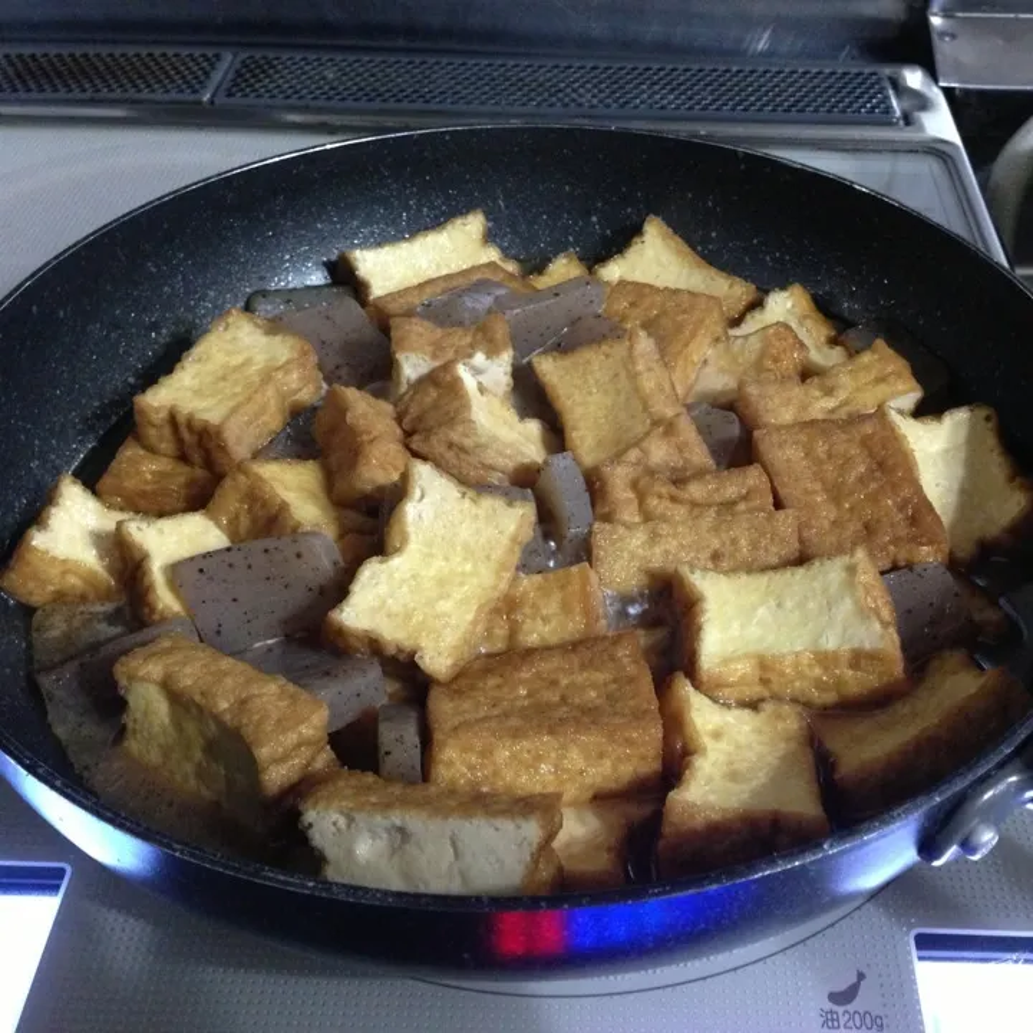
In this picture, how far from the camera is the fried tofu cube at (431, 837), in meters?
Approx. 0.346 meters.
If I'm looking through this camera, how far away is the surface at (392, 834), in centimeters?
Approx. 34.8 centimeters.
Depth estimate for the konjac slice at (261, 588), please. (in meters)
Approx. 0.405 meters.
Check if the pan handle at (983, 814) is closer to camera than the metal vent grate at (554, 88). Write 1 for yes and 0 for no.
1
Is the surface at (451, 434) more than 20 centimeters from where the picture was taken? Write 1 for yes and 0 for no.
1
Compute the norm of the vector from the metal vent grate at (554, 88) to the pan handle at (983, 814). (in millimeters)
Approx. 358 millimeters.
